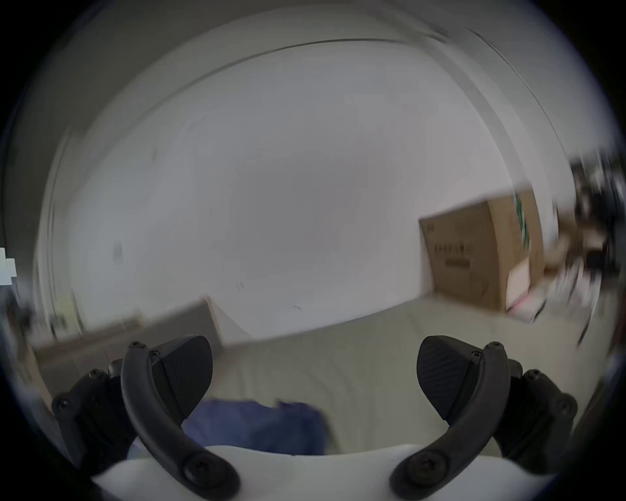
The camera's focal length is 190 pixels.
In this image, which is closer: the spot at (298, 393) or the spot at (278, 106)?
=> spot at (298, 393)
Find the depth of the spot at (351, 305). Answer in cm. A rough figure will do. Just the number.
=> 112
Tell me the distance from the viewpoint to the spot at (379, 131). Answer in cm. A rough figure will do. Just the number.
=> 112
